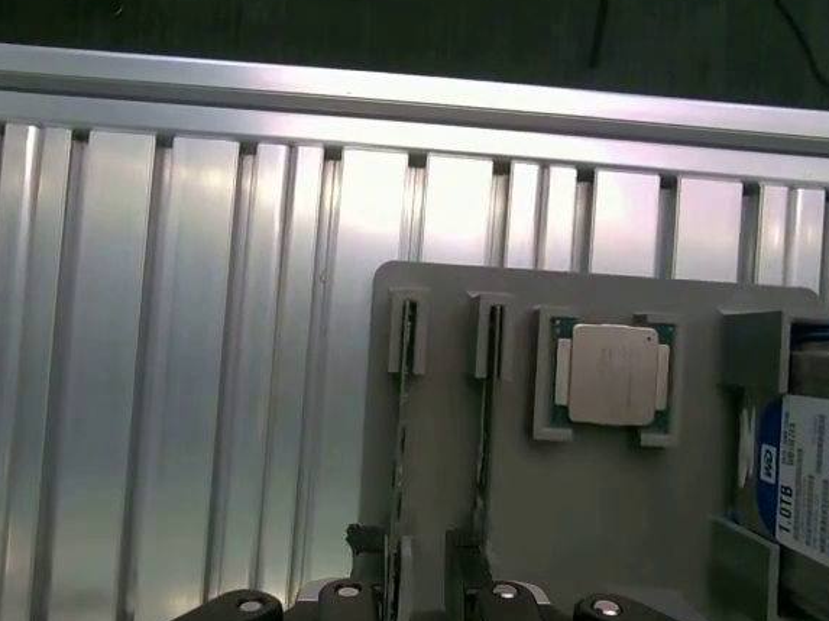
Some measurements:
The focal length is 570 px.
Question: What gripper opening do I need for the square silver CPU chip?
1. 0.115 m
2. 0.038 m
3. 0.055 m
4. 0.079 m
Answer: 2.

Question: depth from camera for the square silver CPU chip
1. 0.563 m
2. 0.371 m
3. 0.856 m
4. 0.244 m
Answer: 4.

